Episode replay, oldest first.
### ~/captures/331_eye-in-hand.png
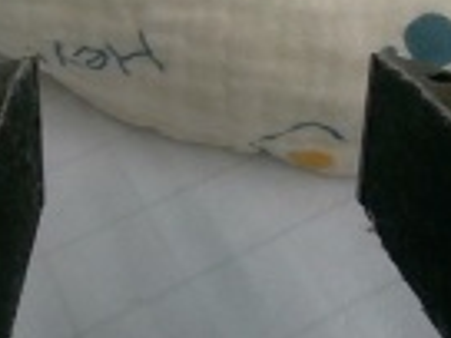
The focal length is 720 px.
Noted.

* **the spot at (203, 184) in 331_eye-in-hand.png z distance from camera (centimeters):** 16.4
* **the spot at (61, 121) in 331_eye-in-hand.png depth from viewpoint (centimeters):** 17.3
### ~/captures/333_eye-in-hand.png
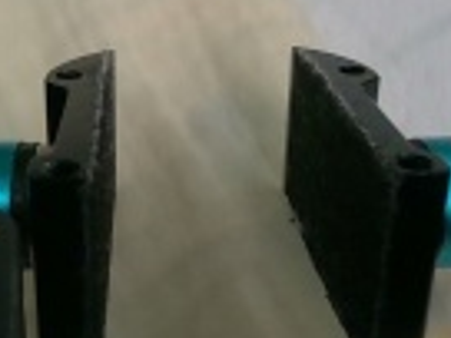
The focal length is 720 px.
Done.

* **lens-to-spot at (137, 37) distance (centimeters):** 15.3
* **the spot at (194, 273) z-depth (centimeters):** 13.1
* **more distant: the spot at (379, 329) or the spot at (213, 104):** spot at (213, 104)
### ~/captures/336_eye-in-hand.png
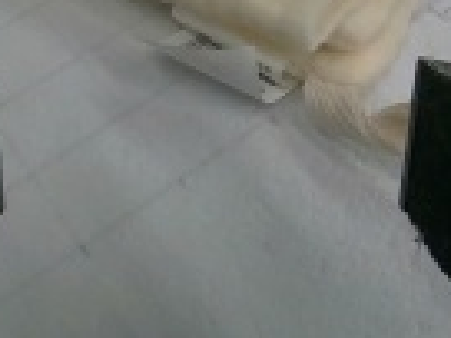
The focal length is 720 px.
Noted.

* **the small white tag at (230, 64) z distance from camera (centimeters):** 15.3
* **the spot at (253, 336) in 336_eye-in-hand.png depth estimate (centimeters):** 13.4
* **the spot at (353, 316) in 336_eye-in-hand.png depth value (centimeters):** 13.6
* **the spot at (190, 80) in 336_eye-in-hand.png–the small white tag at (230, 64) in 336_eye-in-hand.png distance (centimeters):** 1.1
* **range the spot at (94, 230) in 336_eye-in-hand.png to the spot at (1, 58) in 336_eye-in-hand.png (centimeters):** 5.0
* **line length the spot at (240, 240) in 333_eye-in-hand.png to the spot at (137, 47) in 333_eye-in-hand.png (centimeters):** 4.8
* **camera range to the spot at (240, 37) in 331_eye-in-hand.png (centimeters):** 14.6
